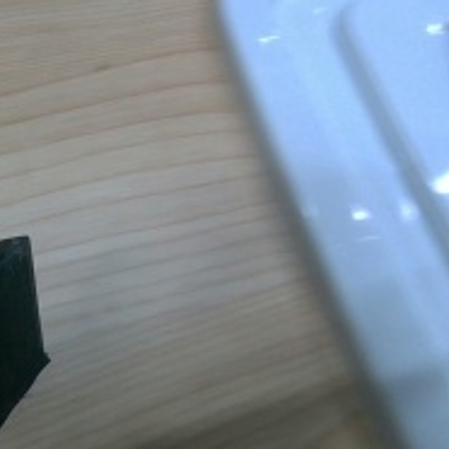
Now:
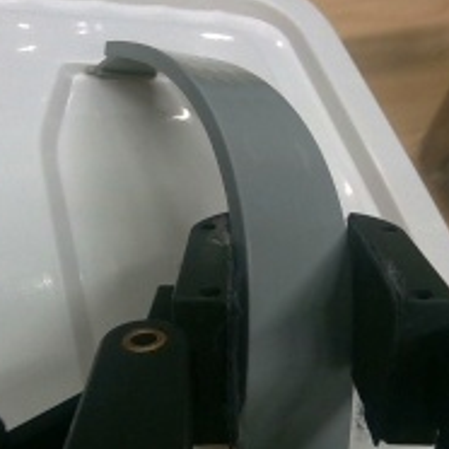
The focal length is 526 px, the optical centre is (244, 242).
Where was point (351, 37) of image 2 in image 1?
out of view
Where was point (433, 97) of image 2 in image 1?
out of view
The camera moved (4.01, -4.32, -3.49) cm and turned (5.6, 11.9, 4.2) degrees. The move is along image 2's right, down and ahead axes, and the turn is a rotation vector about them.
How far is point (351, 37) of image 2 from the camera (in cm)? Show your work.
In image 1: out of view, so can't triangulate
Estimated depth: about 31.8 cm
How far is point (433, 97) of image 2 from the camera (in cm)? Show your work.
In image 1: out of view, so can't triangulate
Estimated depth: about 30.4 cm
